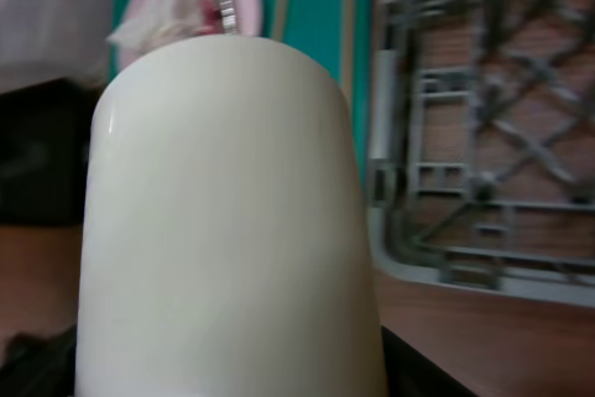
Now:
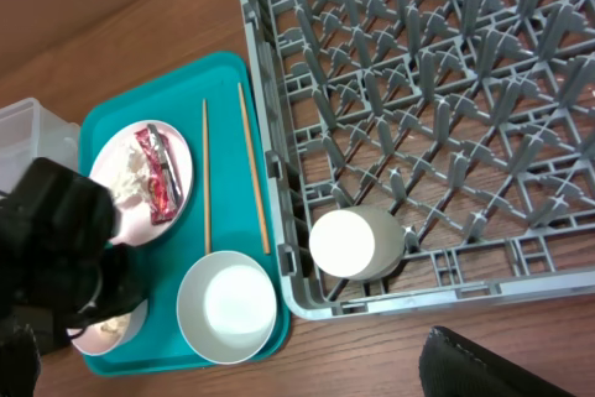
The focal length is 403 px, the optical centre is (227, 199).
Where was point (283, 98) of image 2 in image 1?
out of view
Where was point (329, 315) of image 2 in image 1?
[433, 282]
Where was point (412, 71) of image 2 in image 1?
out of view
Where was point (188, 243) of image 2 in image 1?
hidden
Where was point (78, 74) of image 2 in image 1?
out of view
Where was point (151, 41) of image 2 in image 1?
out of view
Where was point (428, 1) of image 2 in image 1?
out of view
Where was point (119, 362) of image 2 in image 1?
hidden
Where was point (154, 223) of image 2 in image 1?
hidden
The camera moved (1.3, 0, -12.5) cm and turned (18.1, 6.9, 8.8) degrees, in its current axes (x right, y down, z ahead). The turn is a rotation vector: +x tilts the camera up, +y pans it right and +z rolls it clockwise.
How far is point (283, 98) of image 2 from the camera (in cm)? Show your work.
Same point in image 1: out of view, so can't triangulate
Depth ≈ 49.0 cm
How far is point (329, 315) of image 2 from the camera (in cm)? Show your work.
Same point in image 1: (433, 282)
Lens distortion: small
Corrected for the turn = (433, 282) rotated by (-18.1, -6.9, -8.8) degrees = (414, 387)
Disparity in x = 414 - 329 = 85 px
Pixels from centre = 414 - 227 = 187 px
Depth = (focal length * move right - pixels from centre * move ahead) / disparity = (403 * 1.3 - 187 * (-12.5)) / 85 = (523.9 - (-2337.5)) / 85 = 2861.4 / 85 = 33.7 cm
